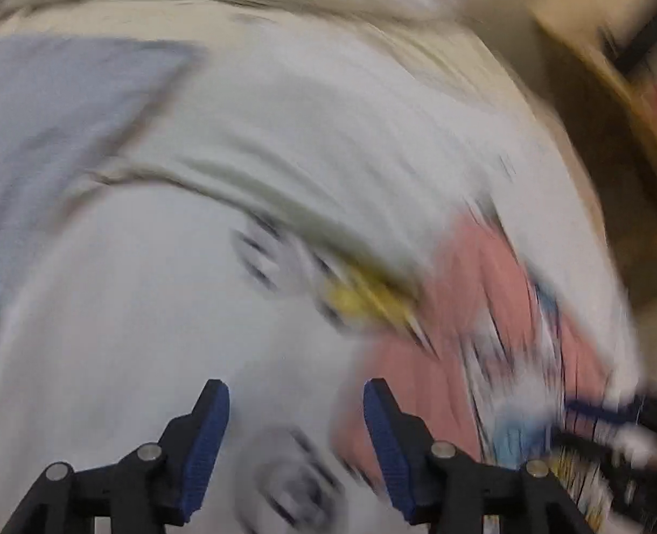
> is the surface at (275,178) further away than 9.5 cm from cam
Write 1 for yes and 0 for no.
1
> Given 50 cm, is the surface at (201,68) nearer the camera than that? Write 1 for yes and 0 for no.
1
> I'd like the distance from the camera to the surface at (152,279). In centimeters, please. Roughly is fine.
13 cm.
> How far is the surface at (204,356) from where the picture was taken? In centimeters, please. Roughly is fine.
Looks like 12 cm.
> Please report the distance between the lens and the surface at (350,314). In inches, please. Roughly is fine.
I'd estimate 6 in.
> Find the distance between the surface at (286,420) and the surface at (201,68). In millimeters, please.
Roughly 257 mm.
